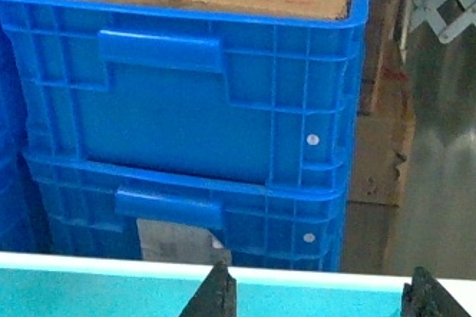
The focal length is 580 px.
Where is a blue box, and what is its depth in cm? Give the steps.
Pixel: (274, 228)
Endpoints: (43, 203), (342, 233)
Apparent size = √((342 − 43)² + (233 − 203)²) = 301 px
True size ≈ 30.9 cm
Depth = focal length × true size ÷ apparent size = 580 × 30.9 ÷ 301 = 59.5 cm
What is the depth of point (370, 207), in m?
1.033
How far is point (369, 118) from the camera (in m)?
0.936
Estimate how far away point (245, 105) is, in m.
0.490
